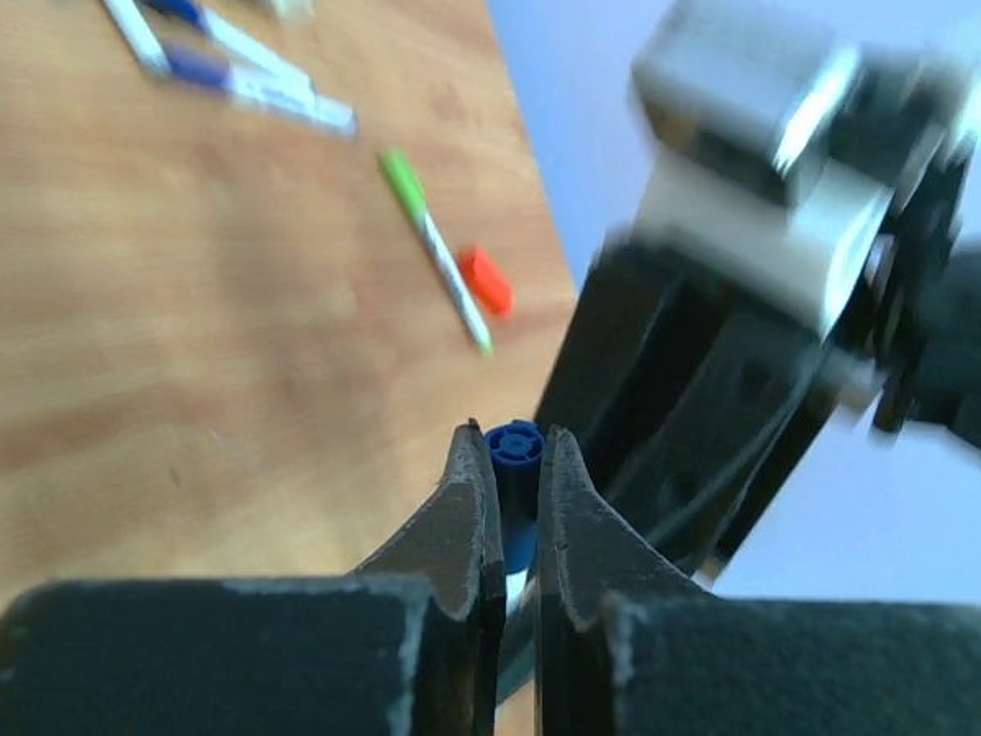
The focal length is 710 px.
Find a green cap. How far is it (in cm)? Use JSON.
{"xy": [393, 163], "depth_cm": 43.7}
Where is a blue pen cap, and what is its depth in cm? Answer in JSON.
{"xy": [515, 441], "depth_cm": 13.3}
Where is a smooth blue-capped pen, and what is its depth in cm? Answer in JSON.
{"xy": [167, 4], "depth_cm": 30.3}
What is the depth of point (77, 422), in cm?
22.8
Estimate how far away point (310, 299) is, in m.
0.34
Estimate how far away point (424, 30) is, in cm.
54.4
